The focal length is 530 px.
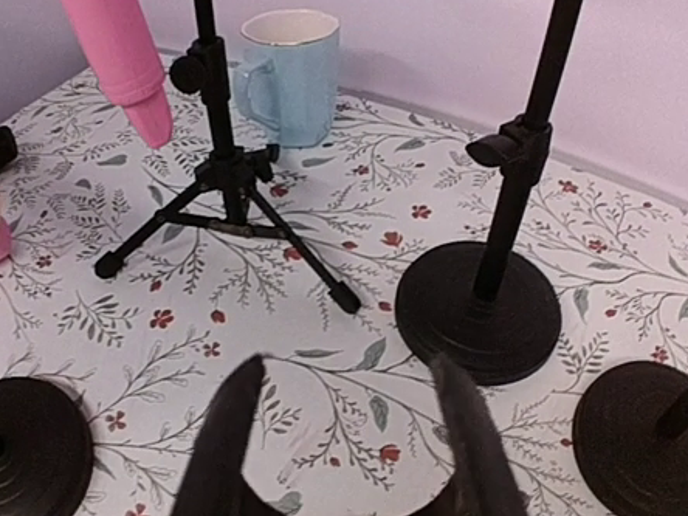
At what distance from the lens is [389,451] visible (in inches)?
10.90

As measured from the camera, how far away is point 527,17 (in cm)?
43.8

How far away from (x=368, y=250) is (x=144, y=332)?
0.552 ft

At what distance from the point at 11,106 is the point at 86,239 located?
382 millimetres

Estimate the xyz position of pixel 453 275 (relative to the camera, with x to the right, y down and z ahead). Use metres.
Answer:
(0.072, 0.011, 0.345)

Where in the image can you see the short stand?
(10,462)

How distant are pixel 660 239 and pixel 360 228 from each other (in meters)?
0.261

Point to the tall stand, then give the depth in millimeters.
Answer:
(516,199), 262 millimeters

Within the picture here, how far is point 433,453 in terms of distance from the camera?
0.904ft

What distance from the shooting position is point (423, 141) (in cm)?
48.6

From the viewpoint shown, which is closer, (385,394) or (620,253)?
(385,394)

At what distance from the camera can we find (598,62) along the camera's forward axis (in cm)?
43.0

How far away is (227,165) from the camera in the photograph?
329 mm

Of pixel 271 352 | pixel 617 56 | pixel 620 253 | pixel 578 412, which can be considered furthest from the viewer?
pixel 617 56

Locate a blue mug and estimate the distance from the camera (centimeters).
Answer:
(292, 67), 39.7 centimeters

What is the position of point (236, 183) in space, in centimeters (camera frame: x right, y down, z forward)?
(-7.0, -4.9, 33.8)

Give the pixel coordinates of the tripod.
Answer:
(222, 191)

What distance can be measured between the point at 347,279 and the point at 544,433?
0.166 meters

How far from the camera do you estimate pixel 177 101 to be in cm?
54.4

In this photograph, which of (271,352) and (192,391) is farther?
(271,352)

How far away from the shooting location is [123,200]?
426 mm
